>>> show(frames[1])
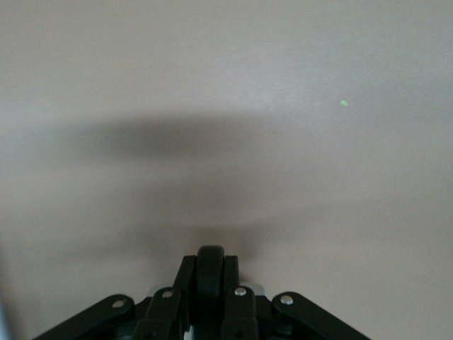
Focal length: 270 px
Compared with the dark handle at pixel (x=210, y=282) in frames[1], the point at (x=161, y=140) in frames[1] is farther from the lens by 63 millimetres.
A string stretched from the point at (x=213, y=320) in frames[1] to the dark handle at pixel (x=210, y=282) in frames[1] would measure 17 millimetres.
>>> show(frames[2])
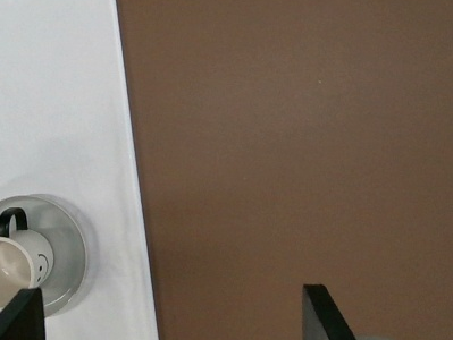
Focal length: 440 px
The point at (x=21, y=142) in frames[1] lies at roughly 199 millimetres from the camera.
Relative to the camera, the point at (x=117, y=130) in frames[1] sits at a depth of 198 millimetres.
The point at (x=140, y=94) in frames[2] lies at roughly 638 millimetres from the camera.
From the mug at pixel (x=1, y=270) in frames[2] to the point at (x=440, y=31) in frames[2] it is 724 millimetres.
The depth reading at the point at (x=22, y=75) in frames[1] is 190 millimetres.
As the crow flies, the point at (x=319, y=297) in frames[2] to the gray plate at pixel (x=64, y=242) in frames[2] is 572 millimetres.
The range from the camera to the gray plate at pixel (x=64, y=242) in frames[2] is 641 millimetres.
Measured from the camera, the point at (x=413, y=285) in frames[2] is 657 millimetres away.
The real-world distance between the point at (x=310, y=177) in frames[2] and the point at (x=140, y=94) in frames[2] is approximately 277 millimetres.
